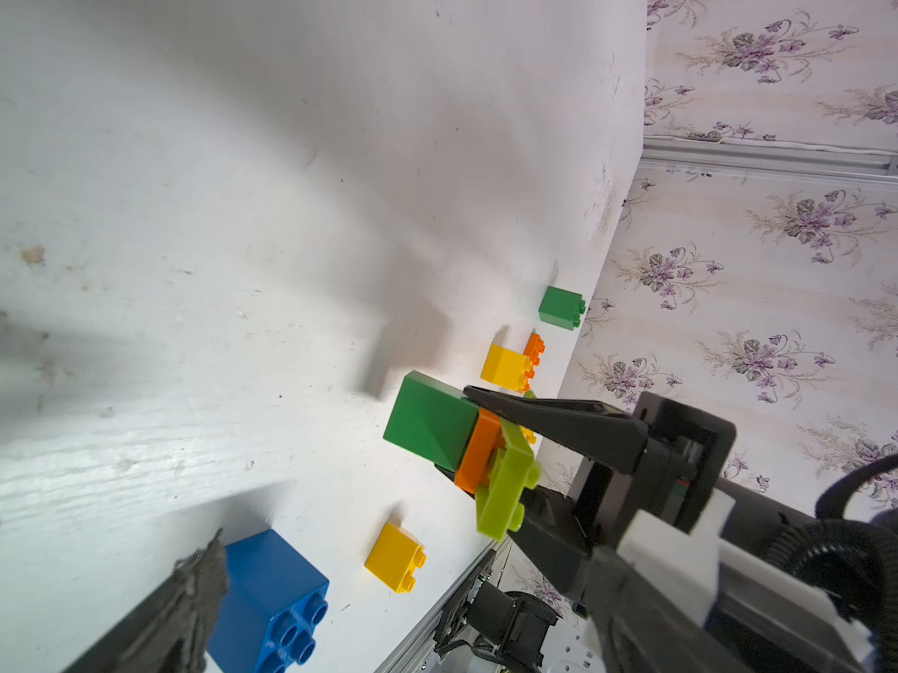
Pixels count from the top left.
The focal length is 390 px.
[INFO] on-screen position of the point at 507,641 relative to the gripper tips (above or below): Below.
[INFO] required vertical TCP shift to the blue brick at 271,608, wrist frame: Down by 5.4cm.
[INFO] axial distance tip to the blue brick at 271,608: 2.4cm.
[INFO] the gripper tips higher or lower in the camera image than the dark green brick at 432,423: Lower.
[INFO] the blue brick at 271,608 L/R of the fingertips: Left.
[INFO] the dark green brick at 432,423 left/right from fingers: Right by 1.3cm.
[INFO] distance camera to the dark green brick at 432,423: 19.2cm.
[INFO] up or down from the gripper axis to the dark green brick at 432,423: Down.
